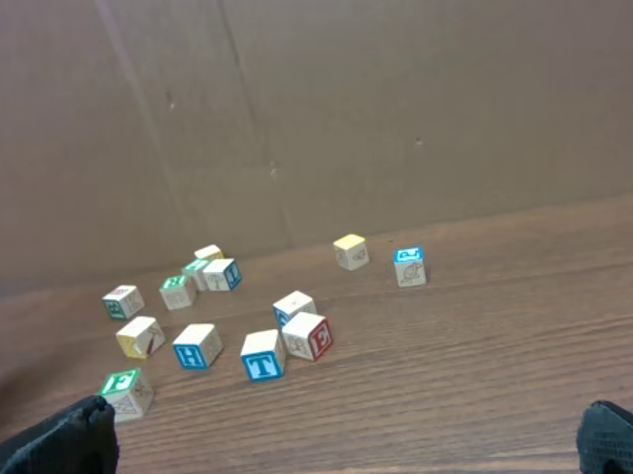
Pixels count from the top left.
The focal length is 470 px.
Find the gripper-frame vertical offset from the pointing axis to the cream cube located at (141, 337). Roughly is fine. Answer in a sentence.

The TCP, moving up or down in gripper coordinates to center on the cream cube located at (141, 337), needs to go 8 in down.

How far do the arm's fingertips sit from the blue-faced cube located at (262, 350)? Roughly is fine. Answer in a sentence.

Distance from the claw tips to the blue-faced cube located at (262, 350) is estimated at 12 in.

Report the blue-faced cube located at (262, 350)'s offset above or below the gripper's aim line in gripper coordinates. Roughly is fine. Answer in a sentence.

The up/down move of the end effector in its own frame that lines it up with the blue-faced cube located at (262, 350) is 6 in down.

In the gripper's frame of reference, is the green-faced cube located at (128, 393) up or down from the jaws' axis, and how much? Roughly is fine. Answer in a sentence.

The up/down offset of the green-faced cube located at (128, 393) from the tool axis, in gripper coordinates, is 8 in down.

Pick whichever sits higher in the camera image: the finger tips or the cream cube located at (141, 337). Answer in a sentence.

In the camera image, the cream cube located at (141, 337) appears higher than the finger tips.

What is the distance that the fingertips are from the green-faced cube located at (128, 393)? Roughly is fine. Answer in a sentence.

The distance separating the green-faced cube located at (128, 393) from the fingertips is 14 in.

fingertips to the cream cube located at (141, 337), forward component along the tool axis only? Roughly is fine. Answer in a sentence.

Depth-wise, along the approach, the cream cube located at (141, 337) lies in front of the fingers by 13 in.

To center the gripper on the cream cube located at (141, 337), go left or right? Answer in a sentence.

The cream cube located at (141, 337) is positioned to the gripper's left.

